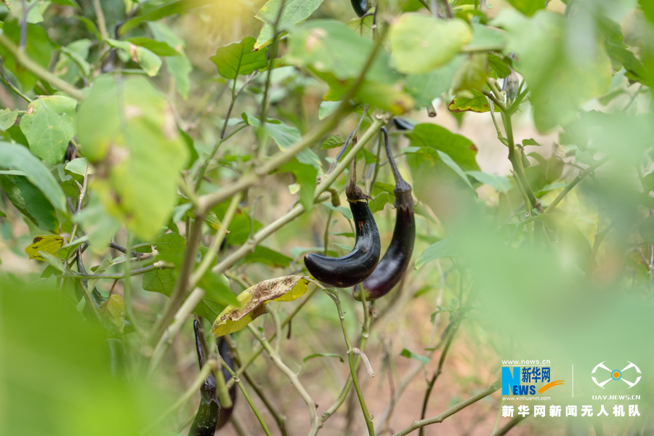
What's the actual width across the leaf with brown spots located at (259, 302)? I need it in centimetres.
3.3 centimetres
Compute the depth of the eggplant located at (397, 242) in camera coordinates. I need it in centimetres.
72.4 centimetres
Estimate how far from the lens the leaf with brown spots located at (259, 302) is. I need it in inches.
25.0 inches
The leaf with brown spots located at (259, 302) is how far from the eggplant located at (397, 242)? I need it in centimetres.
19.8 centimetres
